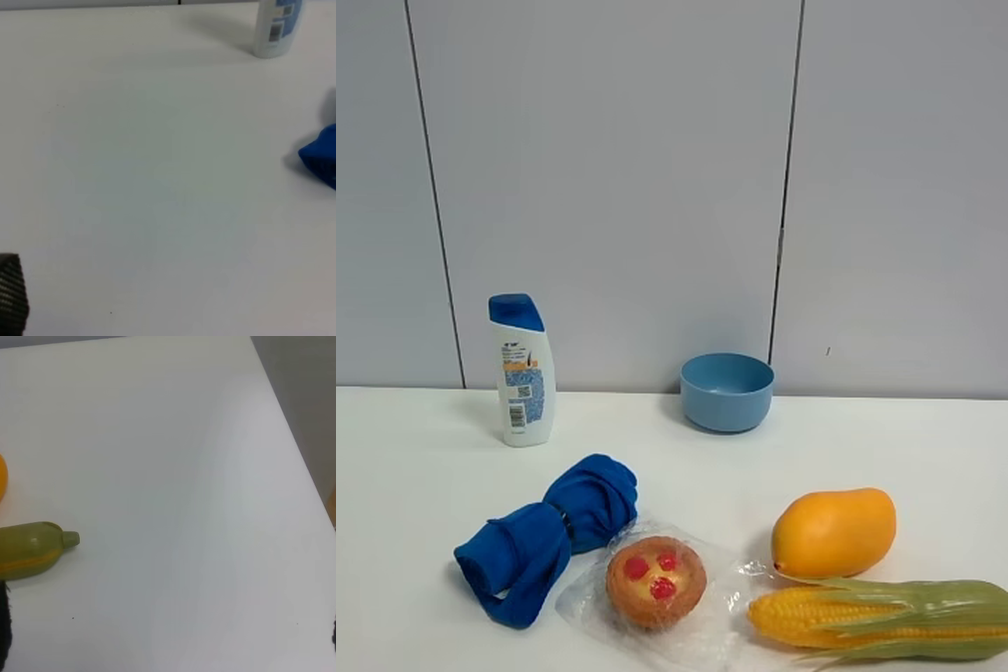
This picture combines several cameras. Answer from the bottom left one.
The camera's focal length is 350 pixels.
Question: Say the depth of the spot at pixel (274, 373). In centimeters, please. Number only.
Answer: 71.4

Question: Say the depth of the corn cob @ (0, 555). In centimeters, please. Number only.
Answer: 30.0

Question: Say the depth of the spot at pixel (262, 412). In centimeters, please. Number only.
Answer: 44.8

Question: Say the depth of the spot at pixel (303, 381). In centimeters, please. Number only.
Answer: 75.0

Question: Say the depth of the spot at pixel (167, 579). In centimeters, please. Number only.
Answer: 31.4

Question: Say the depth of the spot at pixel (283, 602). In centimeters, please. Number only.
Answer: 30.2

